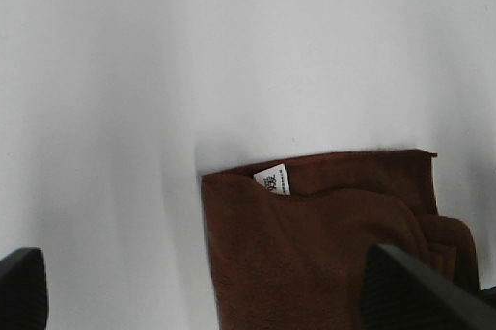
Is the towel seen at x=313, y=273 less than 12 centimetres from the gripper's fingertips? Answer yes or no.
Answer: No
